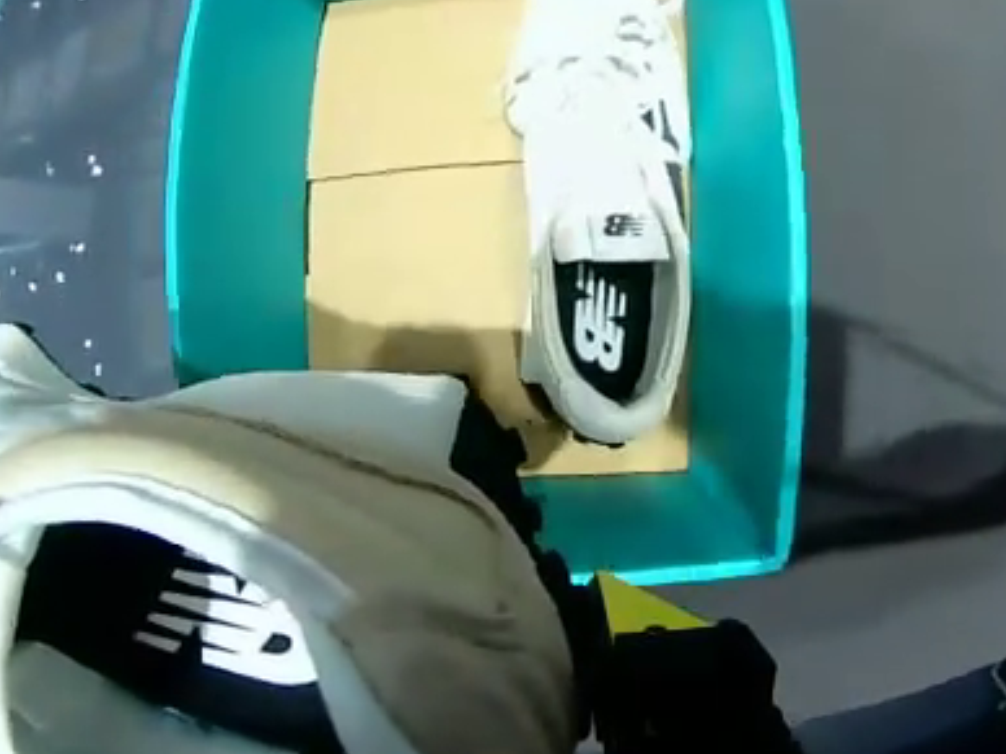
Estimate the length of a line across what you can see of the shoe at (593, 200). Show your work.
Physical size ~ 7.2 cm
Opposite edges: (529, 204), (679, 195)
Size in pixels = sqrt((679 - 529)**2 + (204 - 195)**2) = 150 px
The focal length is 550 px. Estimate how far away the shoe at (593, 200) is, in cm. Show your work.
Depth = focal length * physical size / size in pixels = 550 * 7.2 / 150 = 26.4 cm
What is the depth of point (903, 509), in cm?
39.1
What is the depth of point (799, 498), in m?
0.386
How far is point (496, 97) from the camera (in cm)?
32.8
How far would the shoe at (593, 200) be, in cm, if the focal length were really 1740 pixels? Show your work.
Depth = focal length * physical size / size in pixels = 1740 * 7.2 / 150 = 83.5 cm
